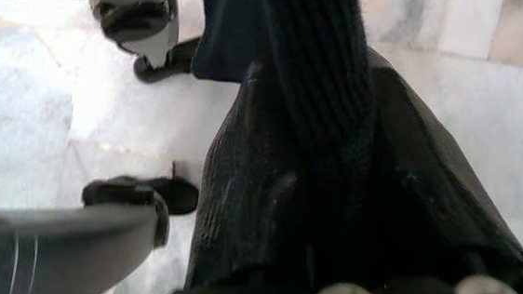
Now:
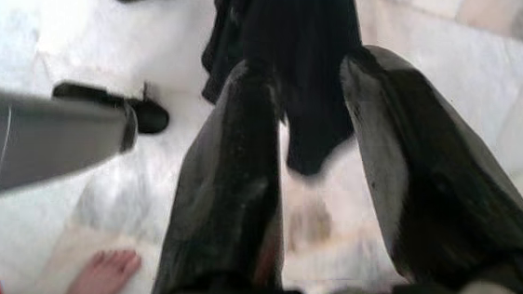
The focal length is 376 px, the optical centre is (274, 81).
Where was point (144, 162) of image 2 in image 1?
[178, 246]
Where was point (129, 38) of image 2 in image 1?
[156, 117]
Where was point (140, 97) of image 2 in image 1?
[169, 176]
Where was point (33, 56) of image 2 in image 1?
[66, 144]
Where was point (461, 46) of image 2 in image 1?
[499, 86]
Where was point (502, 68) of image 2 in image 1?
out of view
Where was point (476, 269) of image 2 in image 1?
on the gripper
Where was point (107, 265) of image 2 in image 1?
out of view
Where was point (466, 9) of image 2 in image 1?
[498, 48]
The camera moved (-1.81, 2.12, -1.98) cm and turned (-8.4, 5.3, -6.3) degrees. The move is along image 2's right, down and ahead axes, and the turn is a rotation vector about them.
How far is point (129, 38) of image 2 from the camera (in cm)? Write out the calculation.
Same point in image 1: (156, 117)
Lens distortion: small
Corrected for the turn = (156, 117) rotated by (8.4, -5.3, 6.3) degrees = (116, 47)
Disparity in x = 116 - 129 = -13 px
Pixels from centre = 116 - 274 = -158 px
Depth = (focal length * move right - pixels from centre * move ahead) / disparity = (376 * (-1.81) - (-158) * (-1.98)) / (-13) = (-680.56 - 312.84) / (-13) = -993.4 / (-13) = 76.4 cm
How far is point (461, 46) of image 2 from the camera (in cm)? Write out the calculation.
Same point in image 1: (499, 86)
Lens distortion: small
Corrected for the turn = (499, 86) rotated by (8.4, -5.3, 6.3) degrees = (456, 54)
Disparity in y = 54 - 46 = 8 px, too small to triangulate
Depth by eye ~ 85.2 cm
